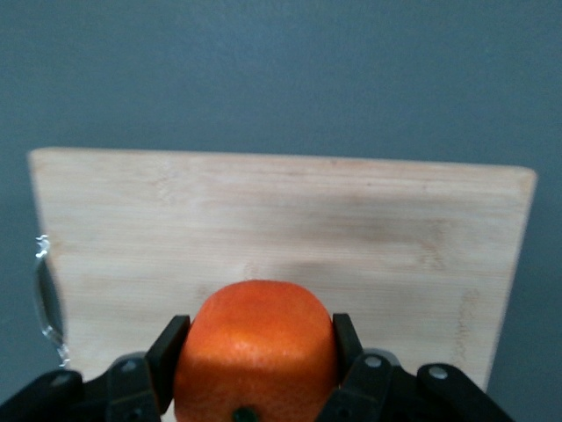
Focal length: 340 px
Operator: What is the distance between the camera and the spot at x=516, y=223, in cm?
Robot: 22 centimetres
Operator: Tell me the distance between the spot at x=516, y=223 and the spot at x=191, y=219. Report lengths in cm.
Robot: 22 centimetres
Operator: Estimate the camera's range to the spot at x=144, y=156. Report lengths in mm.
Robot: 223 millimetres
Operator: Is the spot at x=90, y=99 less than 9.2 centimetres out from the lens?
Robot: no
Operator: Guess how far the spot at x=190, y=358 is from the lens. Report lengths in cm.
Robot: 13 centimetres
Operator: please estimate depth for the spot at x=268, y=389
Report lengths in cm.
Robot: 12 centimetres
